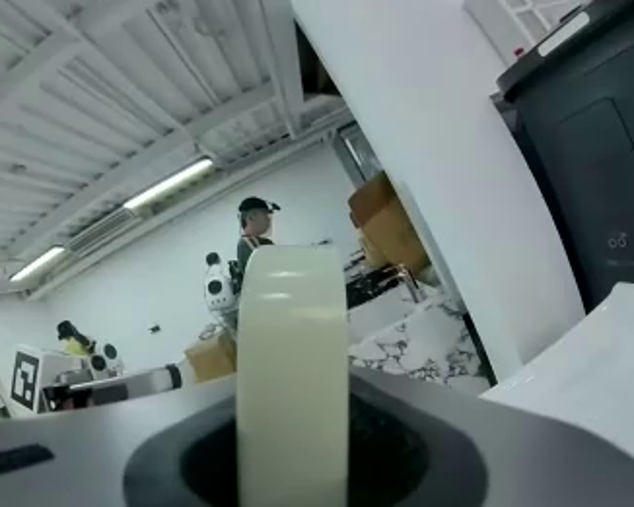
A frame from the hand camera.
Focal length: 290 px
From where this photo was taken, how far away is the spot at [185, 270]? 151.1 inches
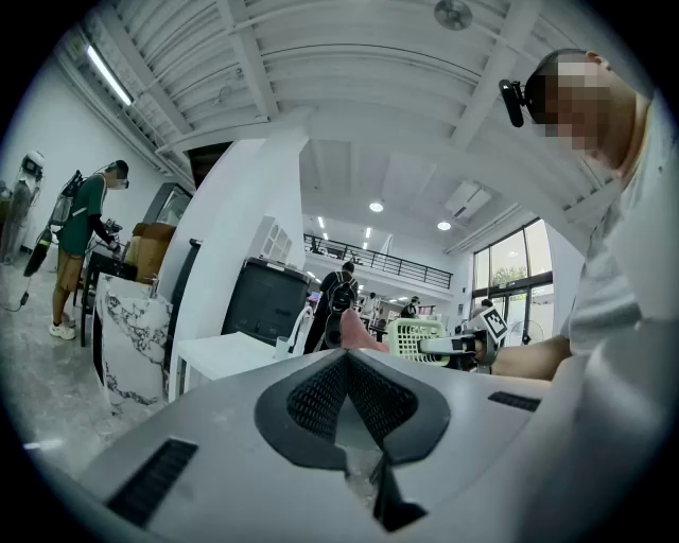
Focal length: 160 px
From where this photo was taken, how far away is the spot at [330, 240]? 284.9 inches
